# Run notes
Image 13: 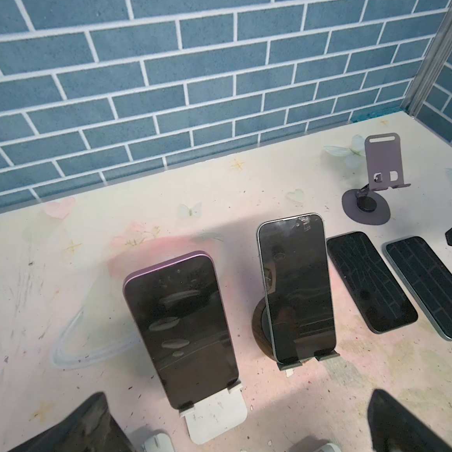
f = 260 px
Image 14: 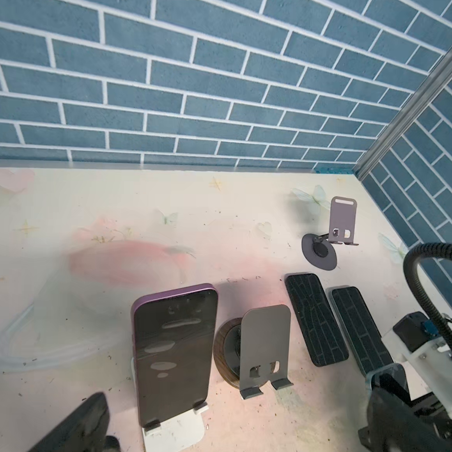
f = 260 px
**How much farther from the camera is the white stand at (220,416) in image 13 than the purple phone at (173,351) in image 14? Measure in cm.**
6.0 centimeters

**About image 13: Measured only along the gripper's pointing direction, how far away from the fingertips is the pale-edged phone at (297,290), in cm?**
16.2 centimeters

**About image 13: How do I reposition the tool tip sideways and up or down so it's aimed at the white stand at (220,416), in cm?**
1.9 centimeters to the left and 19.7 centimeters down

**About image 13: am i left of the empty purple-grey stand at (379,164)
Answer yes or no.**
yes

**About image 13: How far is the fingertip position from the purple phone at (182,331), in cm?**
13.6 centimeters

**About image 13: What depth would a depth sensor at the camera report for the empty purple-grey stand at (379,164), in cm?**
40.6 centimeters

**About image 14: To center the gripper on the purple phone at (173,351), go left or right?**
left

